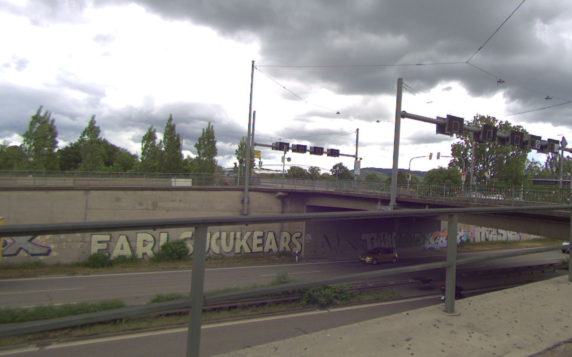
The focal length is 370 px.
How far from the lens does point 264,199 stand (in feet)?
120

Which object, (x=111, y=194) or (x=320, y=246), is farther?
(x=320, y=246)

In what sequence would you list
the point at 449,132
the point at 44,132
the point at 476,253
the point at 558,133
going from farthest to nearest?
the point at 476,253 → the point at 44,132 → the point at 449,132 → the point at 558,133

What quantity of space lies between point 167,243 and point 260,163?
25.3 metres

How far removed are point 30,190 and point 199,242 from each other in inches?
517

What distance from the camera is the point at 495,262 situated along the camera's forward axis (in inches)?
1457

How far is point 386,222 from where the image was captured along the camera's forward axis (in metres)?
43.9

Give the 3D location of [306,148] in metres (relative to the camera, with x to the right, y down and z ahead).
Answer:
(3.31, -4.66, 58.90)

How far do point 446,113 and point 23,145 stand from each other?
127 feet

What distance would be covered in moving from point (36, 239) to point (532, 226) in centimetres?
3281

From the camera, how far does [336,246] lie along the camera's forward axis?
132 feet

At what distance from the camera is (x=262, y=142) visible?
2165 inches

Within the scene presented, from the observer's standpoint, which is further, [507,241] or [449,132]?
[507,241]

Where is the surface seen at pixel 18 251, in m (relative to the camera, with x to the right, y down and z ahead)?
(-15.80, 4.17, 22.96)

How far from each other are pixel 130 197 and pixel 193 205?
17.0 ft

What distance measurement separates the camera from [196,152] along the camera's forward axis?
4586cm

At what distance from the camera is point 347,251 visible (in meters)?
40.3

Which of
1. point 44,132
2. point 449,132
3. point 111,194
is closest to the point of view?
point 449,132

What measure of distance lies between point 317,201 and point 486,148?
186 feet

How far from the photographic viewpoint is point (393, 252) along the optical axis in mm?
36902

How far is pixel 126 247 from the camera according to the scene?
31.2m

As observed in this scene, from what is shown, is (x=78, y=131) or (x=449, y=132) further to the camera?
(x=78, y=131)

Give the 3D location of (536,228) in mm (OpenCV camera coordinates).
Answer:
(12712, 2434, 17922)
